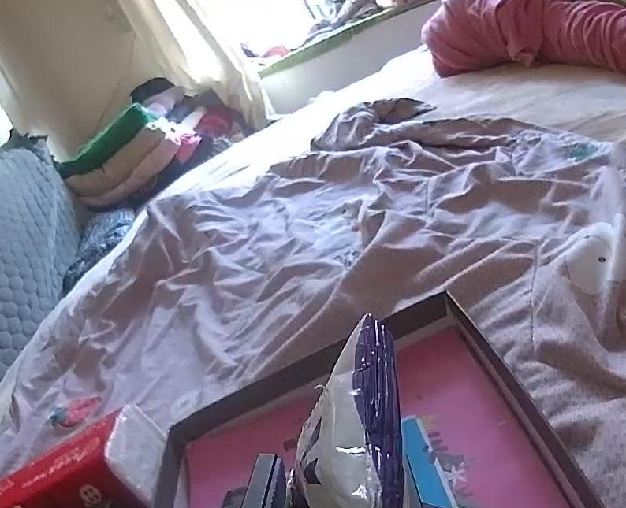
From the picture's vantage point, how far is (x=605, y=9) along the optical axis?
66.7 centimetres

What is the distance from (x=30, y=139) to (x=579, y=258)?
2.105 meters

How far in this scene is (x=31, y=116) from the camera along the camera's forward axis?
2321 mm

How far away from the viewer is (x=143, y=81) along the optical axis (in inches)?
103.86

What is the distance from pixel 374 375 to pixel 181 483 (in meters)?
0.268

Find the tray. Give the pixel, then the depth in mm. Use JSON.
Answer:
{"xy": [507, 383], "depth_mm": 231}

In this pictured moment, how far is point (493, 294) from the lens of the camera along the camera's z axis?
330 millimetres

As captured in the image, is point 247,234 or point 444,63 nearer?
point 247,234

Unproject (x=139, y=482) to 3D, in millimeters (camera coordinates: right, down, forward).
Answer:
(-112, 140, 269)

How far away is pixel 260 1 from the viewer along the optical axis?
325.8 cm

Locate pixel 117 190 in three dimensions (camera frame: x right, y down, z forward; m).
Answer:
(-0.791, -0.283, 1.874)

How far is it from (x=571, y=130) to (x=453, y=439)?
0.459 m

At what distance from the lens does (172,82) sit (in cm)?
262.1

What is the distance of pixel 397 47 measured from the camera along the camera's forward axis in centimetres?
281.5

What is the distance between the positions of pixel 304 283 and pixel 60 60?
2.856 m

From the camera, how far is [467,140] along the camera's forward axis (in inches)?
24.24

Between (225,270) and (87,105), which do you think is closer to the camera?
(225,270)

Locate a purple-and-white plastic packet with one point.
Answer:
(354,481)

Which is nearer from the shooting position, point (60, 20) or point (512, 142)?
point (512, 142)
